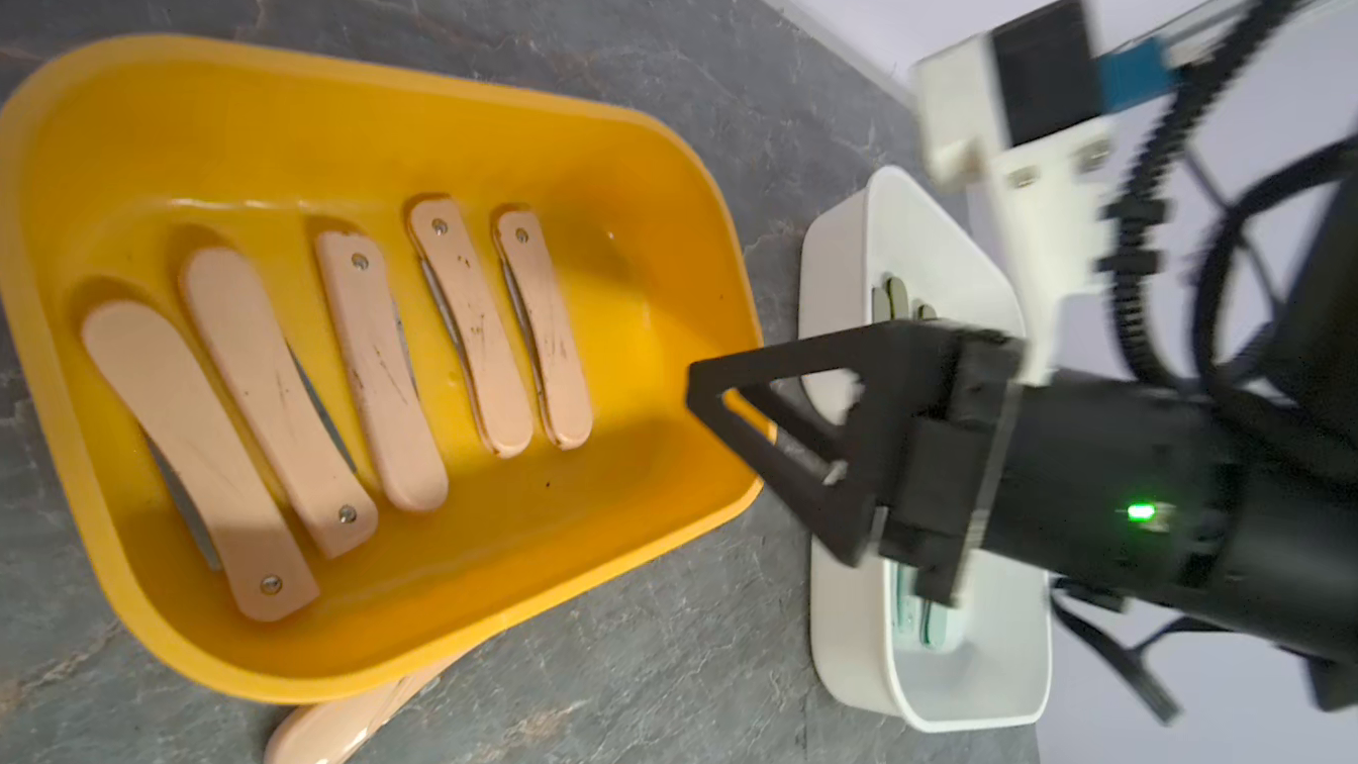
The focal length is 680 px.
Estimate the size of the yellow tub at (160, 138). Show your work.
Physical span ≈ 24.4 cm
Edges: (42, 428), (724, 205)
Span in pixels = √((724 - 42)² + (428 - 205)²) = 718 px
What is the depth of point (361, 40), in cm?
27.3
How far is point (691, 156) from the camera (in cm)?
30.1
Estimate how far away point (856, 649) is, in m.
0.39
